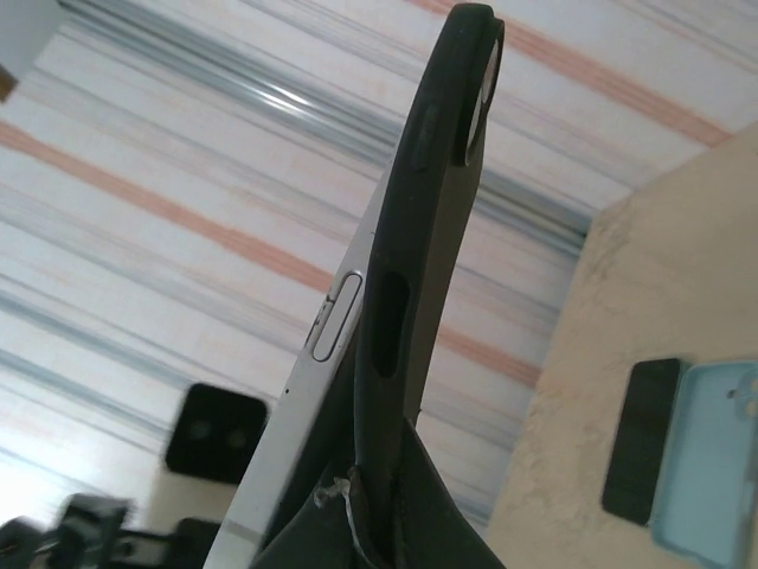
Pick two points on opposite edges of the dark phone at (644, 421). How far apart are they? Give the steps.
Real size ~ 14.5 cm
Opposite edges: (623, 518), (659, 360)
Apparent size = sqrt((659 - 623)**2 + (518 - 360)**2) = 162 px
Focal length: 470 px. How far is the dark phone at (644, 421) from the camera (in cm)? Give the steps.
Distance = focal length * real size / apparent size = 470 * 14.5 / 162 = 42.1 cm
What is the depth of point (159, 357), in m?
0.69
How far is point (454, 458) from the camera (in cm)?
71.2
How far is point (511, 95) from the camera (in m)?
0.58
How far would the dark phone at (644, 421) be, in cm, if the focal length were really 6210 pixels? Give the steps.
Distance = focal length * real size / apparent size = 6210 * 14.5 / 162 = 555.8 cm
